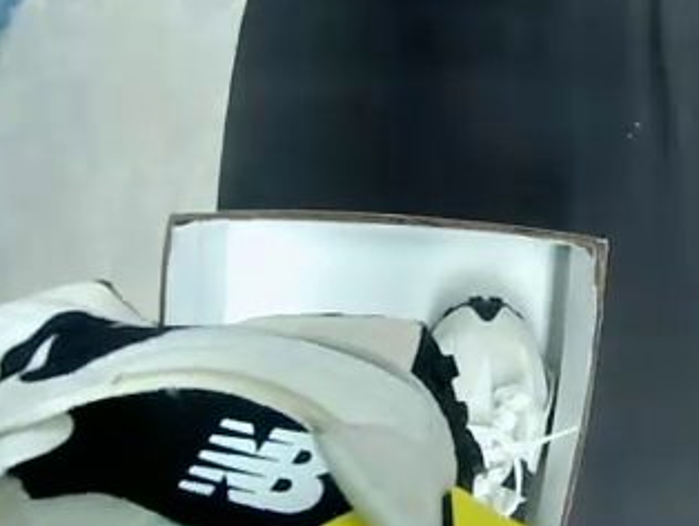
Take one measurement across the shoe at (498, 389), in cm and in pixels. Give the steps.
Real size ≈ 14.5 cm
Edges: (476, 300), (525, 495)
Size in pixels = √((525 - 476)² + (495 - 300)²) = 201 px
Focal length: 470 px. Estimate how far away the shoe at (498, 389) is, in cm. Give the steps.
Depth = focal length · real size / size in pixels = 470 · 14.5 / 201 = 33.9 cm
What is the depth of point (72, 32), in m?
0.374
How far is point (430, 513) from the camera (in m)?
0.101
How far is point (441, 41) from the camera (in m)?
0.348
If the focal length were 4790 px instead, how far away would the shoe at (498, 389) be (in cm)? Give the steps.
Depth = focal length · real size / size in pixels = 4790 · 14.5 / 201 = 345.5 cm
